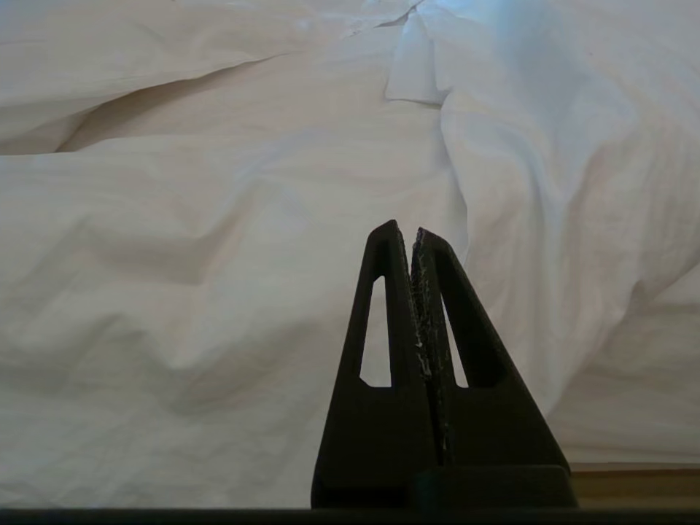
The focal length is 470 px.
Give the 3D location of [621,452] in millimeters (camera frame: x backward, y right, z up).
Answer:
(-421, 253, -177)

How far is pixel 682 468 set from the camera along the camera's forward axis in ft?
1.443

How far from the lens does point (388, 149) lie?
313 mm

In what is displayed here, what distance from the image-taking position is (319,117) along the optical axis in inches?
15.00

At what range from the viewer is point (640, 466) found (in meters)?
0.436

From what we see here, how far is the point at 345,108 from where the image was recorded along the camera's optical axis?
37.6 cm

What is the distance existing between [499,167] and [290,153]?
133 mm

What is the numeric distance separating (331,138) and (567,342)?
19.8 cm

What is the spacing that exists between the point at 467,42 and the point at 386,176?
0.531 ft

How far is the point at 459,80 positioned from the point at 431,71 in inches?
0.93

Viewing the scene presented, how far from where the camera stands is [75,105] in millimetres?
382

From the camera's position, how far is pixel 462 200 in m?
0.270

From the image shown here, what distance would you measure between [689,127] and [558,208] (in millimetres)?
117

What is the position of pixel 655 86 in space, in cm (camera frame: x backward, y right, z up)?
(-29.8, 20.2, 11.6)

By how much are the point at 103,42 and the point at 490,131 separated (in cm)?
28.6

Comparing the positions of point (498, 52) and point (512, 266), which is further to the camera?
point (498, 52)

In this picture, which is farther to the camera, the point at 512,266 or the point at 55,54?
the point at 55,54

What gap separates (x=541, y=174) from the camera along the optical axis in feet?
0.887

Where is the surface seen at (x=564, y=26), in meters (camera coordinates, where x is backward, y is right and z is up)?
(-0.318, 0.149, 0.164)

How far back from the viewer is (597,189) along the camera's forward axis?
26.8 centimetres
